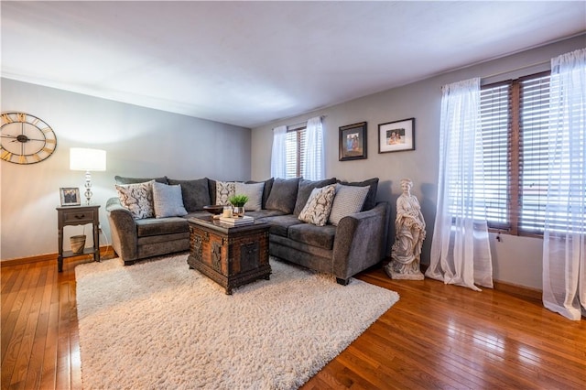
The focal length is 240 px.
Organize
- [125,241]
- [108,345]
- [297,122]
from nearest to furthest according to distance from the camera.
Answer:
[108,345] → [125,241] → [297,122]

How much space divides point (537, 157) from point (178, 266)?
368 centimetres

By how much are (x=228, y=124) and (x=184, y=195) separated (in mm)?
1823

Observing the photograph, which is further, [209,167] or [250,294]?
[209,167]

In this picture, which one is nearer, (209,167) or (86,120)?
(86,120)

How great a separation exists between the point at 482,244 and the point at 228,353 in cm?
245

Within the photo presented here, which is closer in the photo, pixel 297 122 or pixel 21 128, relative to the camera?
pixel 21 128

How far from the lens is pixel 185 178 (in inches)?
170

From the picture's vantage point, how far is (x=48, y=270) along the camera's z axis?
2727 millimetres

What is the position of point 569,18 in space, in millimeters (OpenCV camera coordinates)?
(2016, -1287, 1761)

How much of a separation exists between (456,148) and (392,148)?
0.72m

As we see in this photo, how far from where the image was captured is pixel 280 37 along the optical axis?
199 centimetres

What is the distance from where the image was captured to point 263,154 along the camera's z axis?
16.5 ft

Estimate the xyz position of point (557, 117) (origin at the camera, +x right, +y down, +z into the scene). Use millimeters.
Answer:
(2162, -633, 1974)

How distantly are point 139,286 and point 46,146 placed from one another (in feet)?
7.79

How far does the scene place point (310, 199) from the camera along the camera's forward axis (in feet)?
10.1

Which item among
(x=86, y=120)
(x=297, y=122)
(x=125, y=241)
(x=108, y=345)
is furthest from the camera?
(x=297, y=122)

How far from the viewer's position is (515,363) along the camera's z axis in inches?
53.6

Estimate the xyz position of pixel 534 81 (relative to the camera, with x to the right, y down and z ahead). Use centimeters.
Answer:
(216, -101, 216)

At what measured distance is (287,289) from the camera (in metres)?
2.21

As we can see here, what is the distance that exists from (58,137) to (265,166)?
3.09 metres

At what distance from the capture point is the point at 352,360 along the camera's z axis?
1382mm

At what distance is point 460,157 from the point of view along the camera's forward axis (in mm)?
2445
